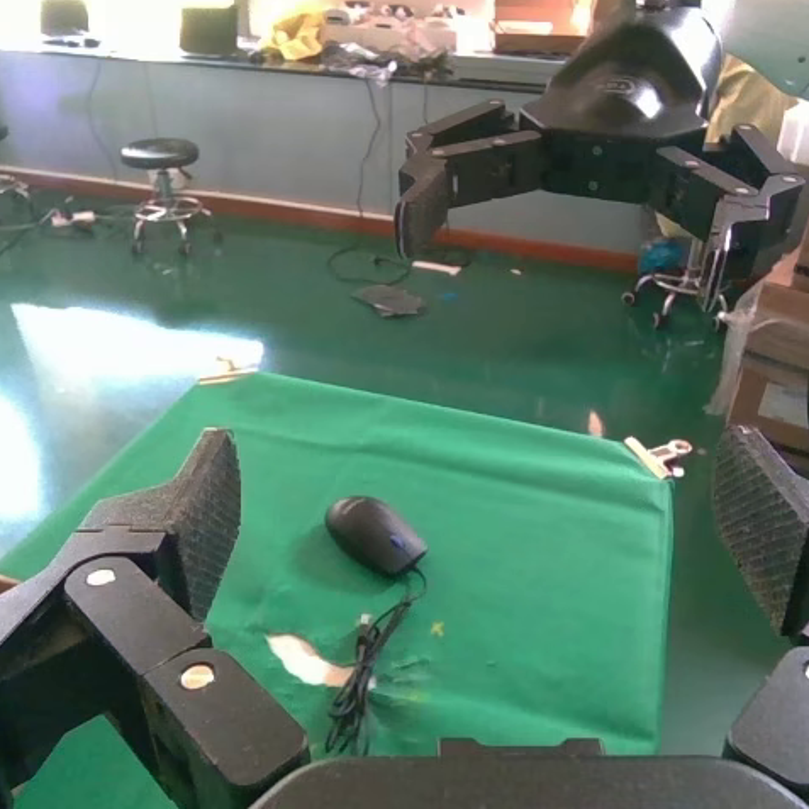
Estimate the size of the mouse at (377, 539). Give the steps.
Real size ≈ 9.6 cm
Edge pixels: (339, 501), (408, 570)
Size in pixels = √((408 - 339)² + (570 - 501)²) = 98 px
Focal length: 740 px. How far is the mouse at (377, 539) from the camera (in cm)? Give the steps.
Depth = focal length × real size / size in pixels = 740 × 9.6 / 98 = 72.5 cm
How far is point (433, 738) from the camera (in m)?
0.549
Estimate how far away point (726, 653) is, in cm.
149.0
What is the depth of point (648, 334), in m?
2.636
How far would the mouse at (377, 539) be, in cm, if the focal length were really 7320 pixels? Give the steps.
Depth = focal length × real size / size in pixels = 7320 × 9.6 / 98 = 717.1 cm
